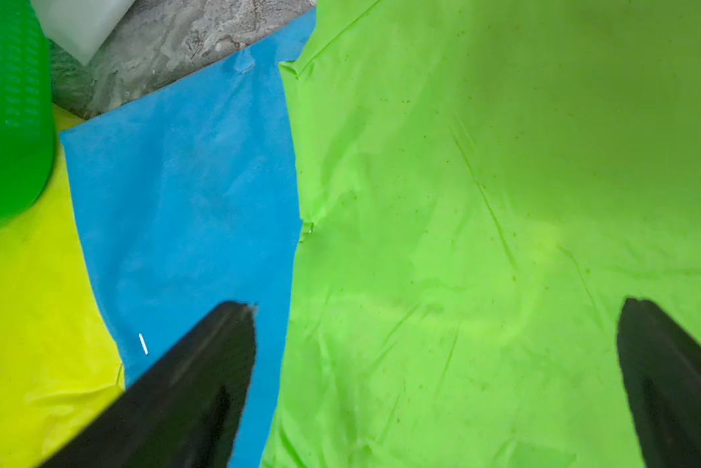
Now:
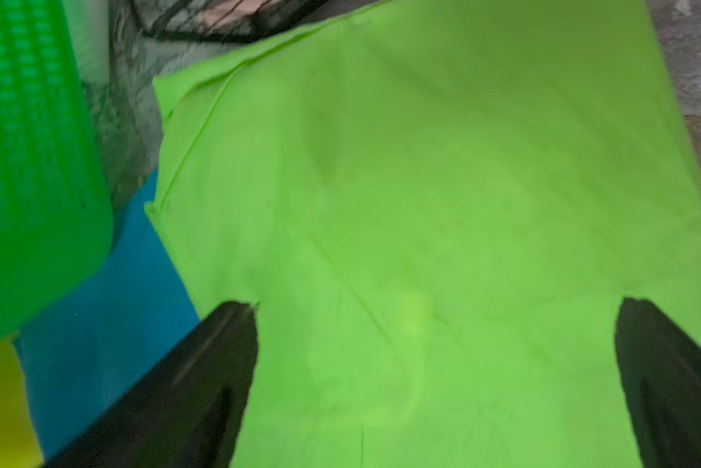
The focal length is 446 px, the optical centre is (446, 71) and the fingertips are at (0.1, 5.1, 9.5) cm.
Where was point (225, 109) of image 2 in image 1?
out of view
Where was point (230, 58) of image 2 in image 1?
out of view
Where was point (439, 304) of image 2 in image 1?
[573, 243]
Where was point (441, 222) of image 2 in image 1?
[592, 169]
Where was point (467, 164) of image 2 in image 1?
[632, 124]
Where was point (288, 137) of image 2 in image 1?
[454, 43]
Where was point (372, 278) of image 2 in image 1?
[509, 198]
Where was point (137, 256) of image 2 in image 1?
[234, 113]
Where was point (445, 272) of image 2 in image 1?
[585, 215]
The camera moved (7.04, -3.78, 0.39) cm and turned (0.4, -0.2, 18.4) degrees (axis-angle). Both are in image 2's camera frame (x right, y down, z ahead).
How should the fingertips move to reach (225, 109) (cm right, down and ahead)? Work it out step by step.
Match in image 1: out of view, so can't triangulate
Depth ~ 20.2 cm
Right of the camera = (x - centre x) * depth / focal length = (225 - 446) * 20.2 / 446 = -10.0 cm
Down from the camera = (y - centre y) * depth / focal length = (109 - 71) * 20.2 / 446 = 1.7 cm
Offset = (right, down, depth) - fingertips = (-10.0, 1.7, 20.2) - (0.1, 5.1, 9.5) = (-10.1, -3.4, 10.7) cm
Would closing now pinch that exact spot? no
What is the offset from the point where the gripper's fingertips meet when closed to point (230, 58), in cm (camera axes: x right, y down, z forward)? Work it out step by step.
Match in image 1: out of view, so can't triangulate
Depth ~ 21.1 cm
Right of the camera = (x - centre x) * depth / focal length = (230 - 446) * 21.1 / 446 = -10.2 cm
Down from the camera = (y - centre y) * depth / focal length = (58 - 71) * 21.1 / 446 = -0.6 cm
Offset = (right, down, depth) - fingertips = (-10.2, -0.6, 21.1) - (0.1, 5.1, 9.5) = (-10.3, -5.7, 11.6) cm
Would closing now pinch that exact spot? no
